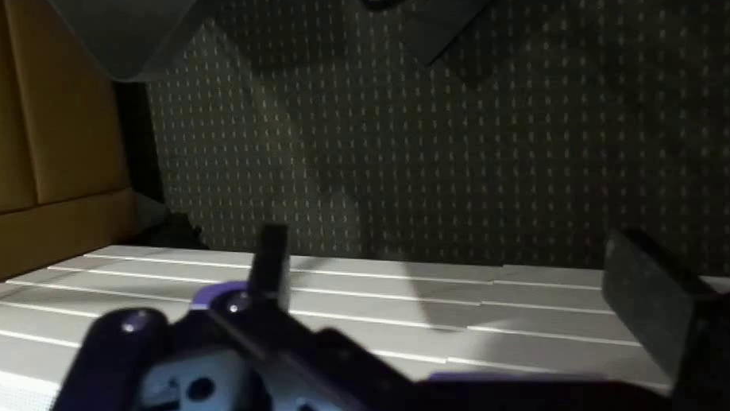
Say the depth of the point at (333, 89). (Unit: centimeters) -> around 103.9 cm
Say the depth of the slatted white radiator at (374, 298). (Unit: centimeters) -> around 71.6 cm
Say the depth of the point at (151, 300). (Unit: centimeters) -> around 78.0 cm
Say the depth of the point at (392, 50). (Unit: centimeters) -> around 98.1 cm
